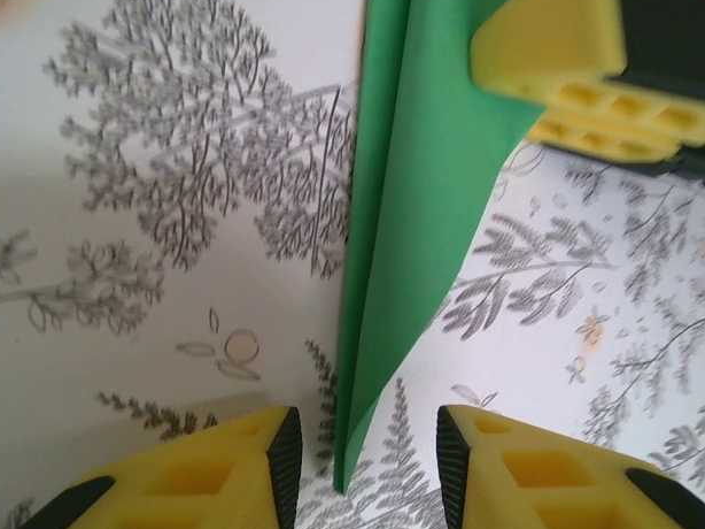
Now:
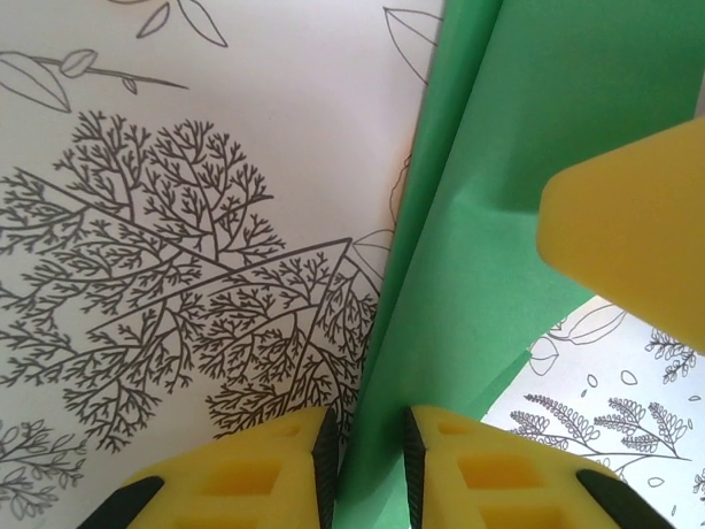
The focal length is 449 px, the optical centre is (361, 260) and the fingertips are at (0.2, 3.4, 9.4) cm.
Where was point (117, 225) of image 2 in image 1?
[160, 72]
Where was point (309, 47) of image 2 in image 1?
out of view
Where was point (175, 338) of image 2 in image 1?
[220, 167]
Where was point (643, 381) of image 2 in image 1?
[570, 203]
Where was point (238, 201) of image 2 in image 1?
[250, 55]
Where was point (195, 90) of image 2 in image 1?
out of view
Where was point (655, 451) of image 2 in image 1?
[592, 261]
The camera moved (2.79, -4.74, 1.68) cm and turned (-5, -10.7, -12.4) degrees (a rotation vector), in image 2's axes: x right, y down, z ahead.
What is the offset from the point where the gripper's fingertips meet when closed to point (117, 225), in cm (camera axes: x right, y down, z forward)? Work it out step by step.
In image 1: (160, 72)
Lens distortion: small
With the camera's turn undone = (160, 72) rotated by (5, 10.7, 12.4) degrees = (294, 6)
Parallax in y = 6 - 225 = -219 px
Pixels from centre = 6 - 260 = -254 px
Depth = (focal length · move down - pixels from centre · move ahead) / parallax = (449 · (-4.74) - (-254) · 1.68) / (-219) = (-2128.26 - (-426.72)) / (-219) = -1701.54 / (-219) = 7.8 cm
Right of the camera = (x - centre x) · depth / focal length = (117 - 361) · 7.8 / 449 = -4.2 cm
Down from the camera = (y - centre y) · depth / focal length = (225 - 260) · 7.8 / 449 = -0.6 cm
Offset = (right, down, depth) - fingertips = (-4.2, -0.6, 7.8) - (0.2, 3.4, 9.4) = (-4.4, -4.0, -1.6) cm
Would the fingertips close on that exact spot? no
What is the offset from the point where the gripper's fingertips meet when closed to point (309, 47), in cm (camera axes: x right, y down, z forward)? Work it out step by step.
In image 1: out of view, so can't triangulate
Estimated depth ≈ 8.4 cm
Right of the camera = (x - centre x) · depth / focal length = (309 - 361) · 8.4 / 449 = -1.0 cm
Down from the camera = (y - centre y) · depth / focal length = (47 - 260) · 8.4 / 449 = -4.0 cm
Offset = (right, down, depth) - fingertips = (-1.0, -4.0, 8.4) - (0.2, 3.4, 9.4) = (-1.2, -7.4, -1.0) cm
Would the fingertips close on that exact spot? no
